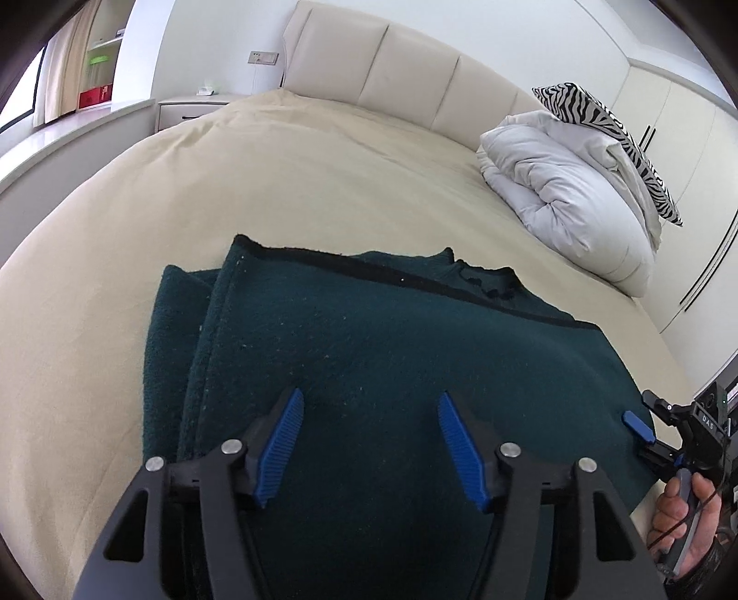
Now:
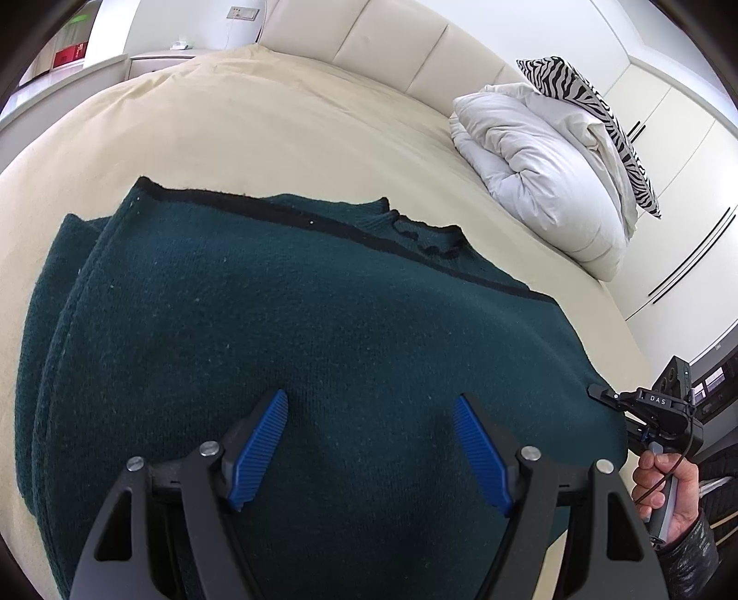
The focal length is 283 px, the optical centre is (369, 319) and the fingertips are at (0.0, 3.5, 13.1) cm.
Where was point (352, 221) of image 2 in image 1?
[431, 275]
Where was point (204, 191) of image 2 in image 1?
[302, 250]
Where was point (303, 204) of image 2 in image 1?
[390, 261]
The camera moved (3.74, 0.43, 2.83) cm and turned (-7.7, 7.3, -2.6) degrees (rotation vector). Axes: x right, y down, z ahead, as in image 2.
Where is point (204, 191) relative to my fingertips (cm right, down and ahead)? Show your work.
In image 1: (302, 250)
Lens distortion: too large to triangulate
Depth by eye ≈ 13.9 cm
Right of the camera ≈ -10.1 cm
Down from the camera ≈ -7.8 cm
Offset = (right, down, depth) - fingertips = (-10.1, -7.8, 13.9) - (0.0, 3.5, 13.1) = (-10.1, -11.3, 0.8) cm
Would the fingertips close on that exact spot? no
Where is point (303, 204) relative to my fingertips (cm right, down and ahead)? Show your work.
In image 1: (390, 261)
Lens distortion: too large to triangulate
Depth by eye ≈ 18.1 cm
Right of the camera ≈ -4.6 cm
Down from the camera ≈ -8.0 cm
Offset = (right, down, depth) - fingertips = (-4.6, -8.0, 18.1) - (0.0, 3.5, 13.1) = (-4.6, -11.5, 5.0) cm
Would the fingertips close on that exact spot? no
